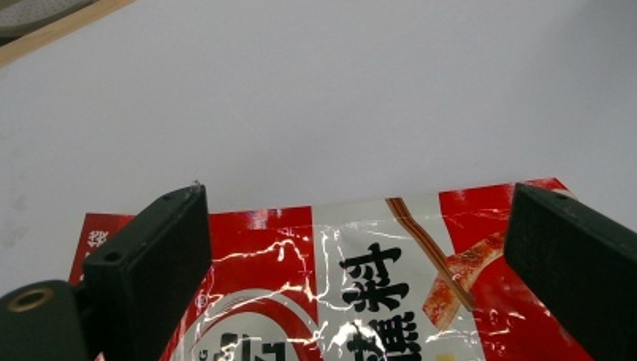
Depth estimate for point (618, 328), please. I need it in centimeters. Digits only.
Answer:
6.4
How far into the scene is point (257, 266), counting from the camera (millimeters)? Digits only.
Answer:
150
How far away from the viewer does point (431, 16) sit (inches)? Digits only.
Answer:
10.1
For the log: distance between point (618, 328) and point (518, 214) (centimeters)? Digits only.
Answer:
3.2
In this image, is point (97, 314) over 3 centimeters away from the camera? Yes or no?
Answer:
yes
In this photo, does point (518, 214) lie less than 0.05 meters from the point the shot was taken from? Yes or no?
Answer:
no
